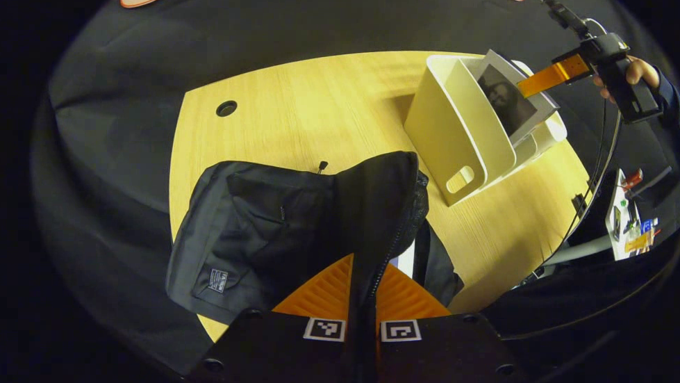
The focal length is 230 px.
By what amount is the round pale-wood desk @ [307, 106] deeper than the black fabric schoolbag @ [265, 231]?
Answer: Around 16.0cm.
Which is farther from the spot the photo was taken from, the spot at pixel [399, 278] or the spot at pixel [206, 247]?
Answer: The spot at pixel [206, 247].
Estimate the distance between the camera and the cream plastic bookshelf @ [467, 134].
Answer: Around 27.1cm.
What's the depth to the spot at pixel [481, 161]?
Answer: Around 26.7cm.
i need the depth for the dark picture cover @ [512, 101]
Answer: Around 26.7cm.
Work out how far the spot at pixel [420, 109] is from the camera's viewpoint.
Answer: Around 37.3cm.
So which is further, the spot at pixel [241, 296] or the spot at pixel [276, 12]?
Answer: The spot at pixel [276, 12].
